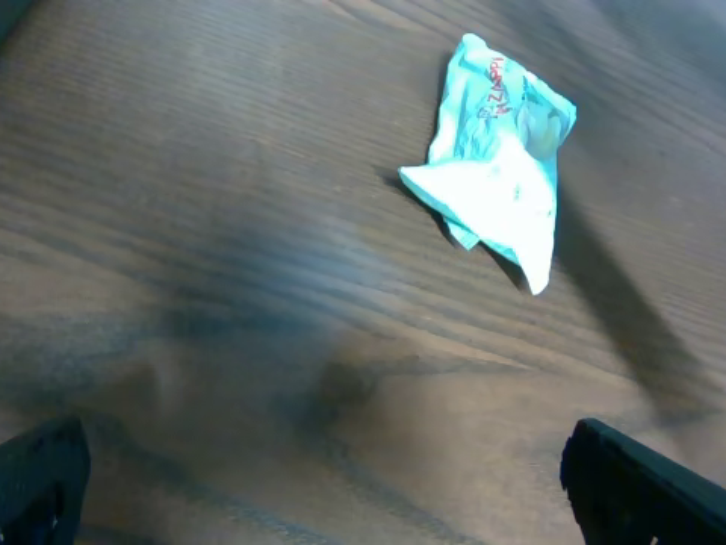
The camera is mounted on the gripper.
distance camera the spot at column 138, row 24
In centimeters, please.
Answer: It's about 21.4 centimeters away.
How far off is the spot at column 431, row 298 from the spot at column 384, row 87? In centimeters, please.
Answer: Around 11.7 centimeters, point to point.
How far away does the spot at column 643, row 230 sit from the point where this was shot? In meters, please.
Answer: The depth is 0.295 meters.
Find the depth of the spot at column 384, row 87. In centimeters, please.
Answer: Close to 25.9 centimeters.
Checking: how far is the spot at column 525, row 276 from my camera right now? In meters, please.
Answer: It's 0.230 meters away.
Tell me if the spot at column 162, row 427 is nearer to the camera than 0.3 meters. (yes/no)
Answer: Yes
